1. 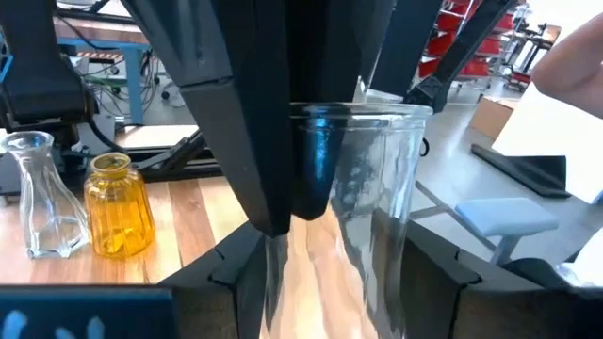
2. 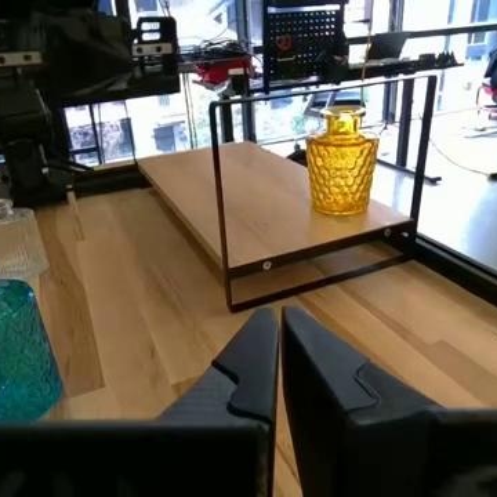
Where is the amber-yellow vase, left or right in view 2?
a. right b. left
a
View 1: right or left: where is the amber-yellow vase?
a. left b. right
a
